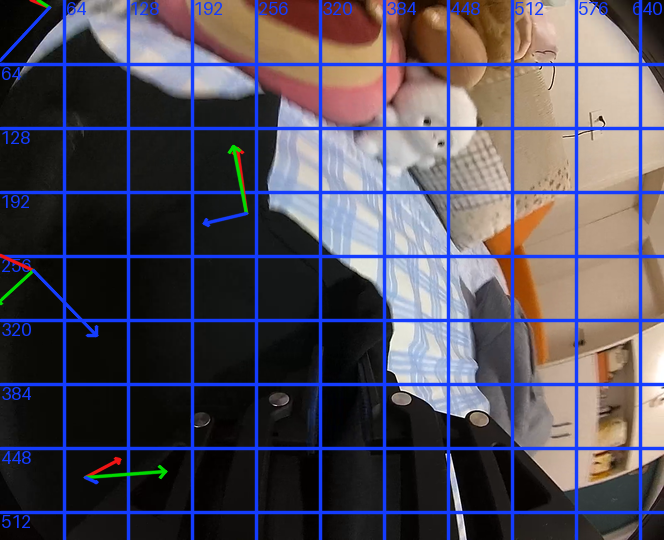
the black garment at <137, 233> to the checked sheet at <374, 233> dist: 18.5 centimeters
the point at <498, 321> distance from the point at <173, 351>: 43.7 centimeters
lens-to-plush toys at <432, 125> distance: 25.3 centimeters
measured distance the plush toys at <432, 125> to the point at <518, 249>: 76.3 centimeters
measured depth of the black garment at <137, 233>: 8.6 centimeters
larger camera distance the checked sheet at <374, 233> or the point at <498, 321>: the point at <498, 321>
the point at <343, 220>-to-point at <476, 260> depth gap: 40.9 centimeters
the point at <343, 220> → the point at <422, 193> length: 30.0 centimeters
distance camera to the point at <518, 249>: 76.3 centimeters
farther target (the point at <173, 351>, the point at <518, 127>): the point at <518, 127>
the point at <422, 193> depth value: 42.7 centimeters
